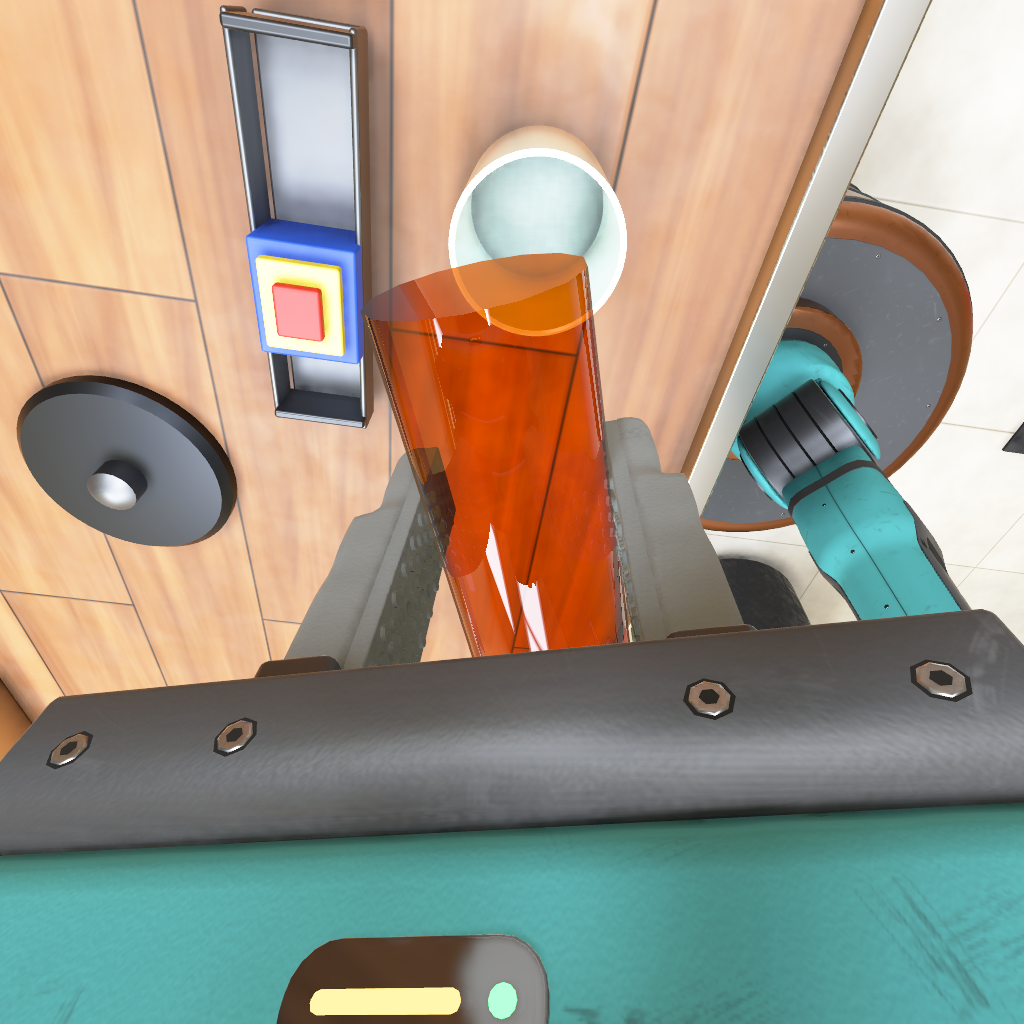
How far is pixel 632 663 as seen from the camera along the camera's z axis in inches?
2.48

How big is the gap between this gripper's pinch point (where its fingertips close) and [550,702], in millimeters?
97

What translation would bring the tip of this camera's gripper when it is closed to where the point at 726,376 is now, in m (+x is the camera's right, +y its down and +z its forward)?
(0.144, -0.081, 0.253)

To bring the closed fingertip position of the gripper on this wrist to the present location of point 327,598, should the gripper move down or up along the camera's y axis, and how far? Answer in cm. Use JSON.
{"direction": "down", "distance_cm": 2.7}

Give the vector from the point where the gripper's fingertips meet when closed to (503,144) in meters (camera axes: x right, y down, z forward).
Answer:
(-0.008, -0.172, 0.142)

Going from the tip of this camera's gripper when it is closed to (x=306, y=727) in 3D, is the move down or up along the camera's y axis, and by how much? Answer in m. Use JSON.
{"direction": "down", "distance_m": 0.035}

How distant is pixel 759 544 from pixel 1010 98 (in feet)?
3.605

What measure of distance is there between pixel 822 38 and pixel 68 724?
16.14 inches

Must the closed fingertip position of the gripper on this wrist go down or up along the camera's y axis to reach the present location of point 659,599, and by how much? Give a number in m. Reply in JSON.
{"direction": "down", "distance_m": 0.024}

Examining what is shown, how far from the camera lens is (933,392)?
37.11 inches

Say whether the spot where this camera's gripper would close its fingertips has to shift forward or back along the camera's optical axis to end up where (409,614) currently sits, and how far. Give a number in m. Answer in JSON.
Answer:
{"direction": "back", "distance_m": 0.041}

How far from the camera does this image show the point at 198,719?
2.67 inches

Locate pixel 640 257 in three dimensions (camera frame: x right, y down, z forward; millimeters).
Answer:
(81, -160, 371)

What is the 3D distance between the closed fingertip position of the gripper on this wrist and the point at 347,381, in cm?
30.3

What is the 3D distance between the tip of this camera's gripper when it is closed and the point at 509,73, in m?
0.274

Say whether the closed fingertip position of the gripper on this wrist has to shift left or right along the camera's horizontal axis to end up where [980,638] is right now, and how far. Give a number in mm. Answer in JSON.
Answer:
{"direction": "right", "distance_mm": 42}

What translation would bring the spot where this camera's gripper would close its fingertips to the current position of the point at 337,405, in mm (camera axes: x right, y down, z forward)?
(-125, -63, 261)

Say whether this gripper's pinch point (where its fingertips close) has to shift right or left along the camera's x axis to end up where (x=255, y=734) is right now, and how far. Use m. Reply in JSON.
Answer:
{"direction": "left", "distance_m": 0.031}

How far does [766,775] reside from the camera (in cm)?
5.0

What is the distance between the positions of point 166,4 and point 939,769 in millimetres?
430
